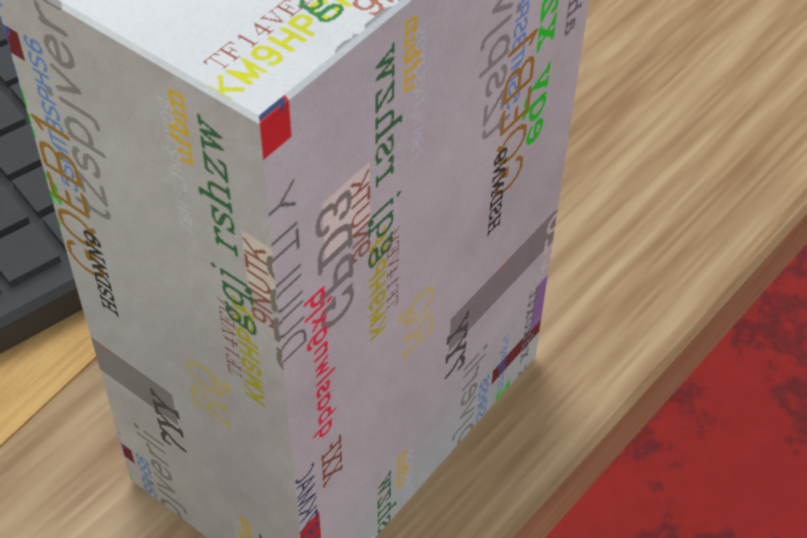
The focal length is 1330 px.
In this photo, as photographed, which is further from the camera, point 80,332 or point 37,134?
point 80,332

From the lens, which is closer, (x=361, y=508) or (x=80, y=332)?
(x=361, y=508)

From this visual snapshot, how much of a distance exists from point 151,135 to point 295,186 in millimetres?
27

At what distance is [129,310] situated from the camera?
0.280 metres

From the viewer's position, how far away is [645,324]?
0.391 m

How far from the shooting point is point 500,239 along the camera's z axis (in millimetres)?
311

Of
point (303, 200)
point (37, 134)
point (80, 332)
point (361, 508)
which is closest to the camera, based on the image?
point (303, 200)

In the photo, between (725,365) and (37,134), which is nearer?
(37,134)

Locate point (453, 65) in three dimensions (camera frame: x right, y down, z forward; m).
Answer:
(0.009, -0.038, 0.245)

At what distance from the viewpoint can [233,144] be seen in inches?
8.25

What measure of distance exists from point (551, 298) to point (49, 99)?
0.193 metres

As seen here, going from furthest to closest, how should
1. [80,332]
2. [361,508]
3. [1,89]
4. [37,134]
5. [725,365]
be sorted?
[725,365]
[1,89]
[80,332]
[361,508]
[37,134]

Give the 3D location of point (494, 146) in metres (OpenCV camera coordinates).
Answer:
(0.019, -0.026, 0.280)

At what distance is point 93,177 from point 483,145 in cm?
7.9

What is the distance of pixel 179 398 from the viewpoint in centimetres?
29.4

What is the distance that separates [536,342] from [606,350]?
2.3cm

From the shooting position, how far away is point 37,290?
37.7cm

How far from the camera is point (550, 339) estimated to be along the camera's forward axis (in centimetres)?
38.7

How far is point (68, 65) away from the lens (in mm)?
228

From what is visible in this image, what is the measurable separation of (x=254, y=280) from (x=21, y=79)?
2.28 inches

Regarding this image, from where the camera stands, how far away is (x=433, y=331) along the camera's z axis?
0.999 ft

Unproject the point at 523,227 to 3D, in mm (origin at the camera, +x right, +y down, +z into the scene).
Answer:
(29, -10, 319)

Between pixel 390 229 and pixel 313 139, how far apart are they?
45mm
